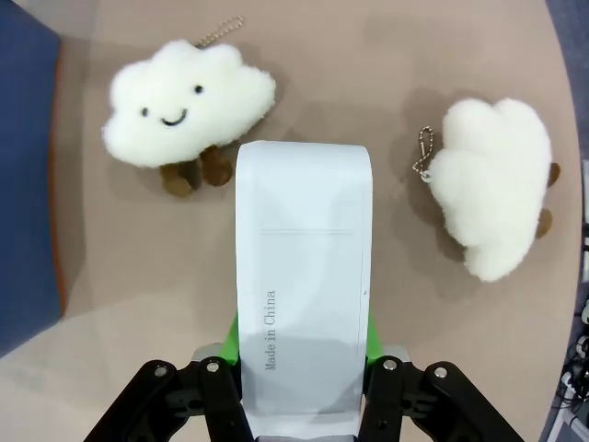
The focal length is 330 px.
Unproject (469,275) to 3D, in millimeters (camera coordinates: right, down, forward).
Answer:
(111, 31, 190)

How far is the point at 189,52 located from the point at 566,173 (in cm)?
25.5

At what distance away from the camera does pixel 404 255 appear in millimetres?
192

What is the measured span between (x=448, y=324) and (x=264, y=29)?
223 mm

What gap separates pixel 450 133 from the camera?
0.152 meters

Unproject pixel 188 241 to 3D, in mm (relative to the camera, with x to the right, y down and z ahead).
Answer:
(-68, 9, 205)

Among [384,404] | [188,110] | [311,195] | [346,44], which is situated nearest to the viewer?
[384,404]

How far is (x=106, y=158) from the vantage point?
0.674 feet

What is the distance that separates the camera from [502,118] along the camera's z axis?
0.449ft

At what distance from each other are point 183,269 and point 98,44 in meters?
0.185

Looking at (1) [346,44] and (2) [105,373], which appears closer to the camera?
(1) [346,44]

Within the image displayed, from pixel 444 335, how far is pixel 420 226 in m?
0.075

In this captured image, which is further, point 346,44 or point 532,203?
point 346,44

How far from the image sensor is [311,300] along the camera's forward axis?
0.355 feet

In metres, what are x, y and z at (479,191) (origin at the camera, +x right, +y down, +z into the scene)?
(0.088, -0.017, 0.143)

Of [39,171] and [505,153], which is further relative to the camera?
[39,171]

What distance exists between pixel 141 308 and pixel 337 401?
16.2cm

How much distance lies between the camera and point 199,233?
0.669 feet

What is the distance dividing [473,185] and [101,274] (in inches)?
9.64

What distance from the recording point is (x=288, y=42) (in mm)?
186

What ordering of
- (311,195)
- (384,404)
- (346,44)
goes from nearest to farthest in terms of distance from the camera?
(384,404)
(311,195)
(346,44)

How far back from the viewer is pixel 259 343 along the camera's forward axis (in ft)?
0.358

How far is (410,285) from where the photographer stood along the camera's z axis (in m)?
0.194
